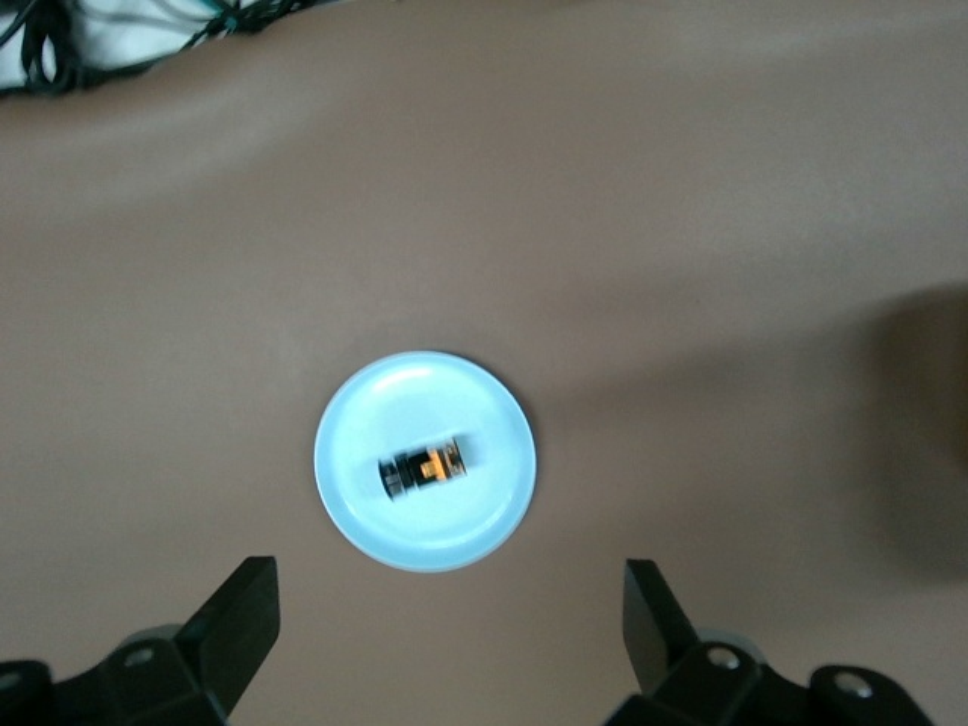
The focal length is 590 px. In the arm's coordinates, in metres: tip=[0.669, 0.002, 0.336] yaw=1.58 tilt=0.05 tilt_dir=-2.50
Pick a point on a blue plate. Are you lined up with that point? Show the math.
Blue plate: pixel (409, 401)
Where the gripper would land: (489, 424)
Gap right in the picture ≈ -0.068 m
Gap up in the picture ≈ 0.021 m
Picture right, in the arm's axes = (cos(yaw), sin(yaw)) = (cos(1.58), sin(1.58)) = (-0.009, 1.000)
Picture up, in the arm's axes = (-sin(yaw), cos(yaw)) = (-1.000, -0.009)
Move = gap right × picture right + gap up × picture up = -0.068 × (-0.009, 1.000) + 0.021 × (-1.000, -0.009) = (-0.020, -0.068) m
New position = tip + move = (0.669, 0.002) + (-0.020, -0.068) = (0.649, -0.066) m
Distance to move = √((-0.020)² + (-0.068)²) = 0.071 m
Lined up (within 0.02 m)? 0.071 ≥ 0.02, so no
